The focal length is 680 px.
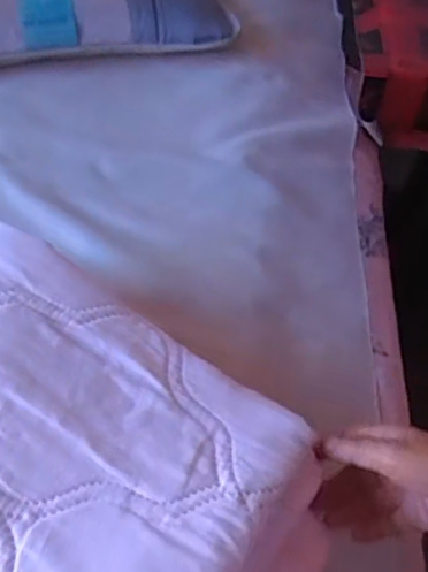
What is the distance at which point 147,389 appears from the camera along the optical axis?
0.456m

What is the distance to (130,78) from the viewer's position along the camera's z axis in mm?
772

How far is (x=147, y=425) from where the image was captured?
43.5 cm

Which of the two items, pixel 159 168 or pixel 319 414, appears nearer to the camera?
pixel 319 414

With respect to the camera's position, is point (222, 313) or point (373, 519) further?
point (222, 313)

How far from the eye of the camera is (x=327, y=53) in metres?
0.900

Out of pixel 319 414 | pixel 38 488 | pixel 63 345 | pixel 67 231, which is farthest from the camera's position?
pixel 67 231

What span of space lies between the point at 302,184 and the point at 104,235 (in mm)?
215

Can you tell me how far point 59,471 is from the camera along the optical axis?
40.6 centimetres

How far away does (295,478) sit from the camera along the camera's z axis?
0.439m

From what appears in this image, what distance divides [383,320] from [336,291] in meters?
0.052

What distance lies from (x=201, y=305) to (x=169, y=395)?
0.183m

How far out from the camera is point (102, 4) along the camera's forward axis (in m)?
0.776

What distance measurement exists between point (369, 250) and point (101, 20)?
395 millimetres

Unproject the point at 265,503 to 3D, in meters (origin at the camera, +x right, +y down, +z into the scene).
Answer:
(0.030, 0.131, 0.413)

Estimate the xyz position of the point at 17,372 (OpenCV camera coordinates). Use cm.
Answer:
(-12.8, 5.7, 44.1)

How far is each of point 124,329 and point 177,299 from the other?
154 millimetres

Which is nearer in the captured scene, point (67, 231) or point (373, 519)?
point (373, 519)

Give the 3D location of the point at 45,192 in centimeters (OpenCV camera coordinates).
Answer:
(-17.1, -9.4, 68.4)

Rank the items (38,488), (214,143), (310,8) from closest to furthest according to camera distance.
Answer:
1. (38,488)
2. (214,143)
3. (310,8)

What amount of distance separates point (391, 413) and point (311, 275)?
148 millimetres

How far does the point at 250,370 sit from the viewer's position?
1.984 feet

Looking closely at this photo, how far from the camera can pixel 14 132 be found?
0.723 metres
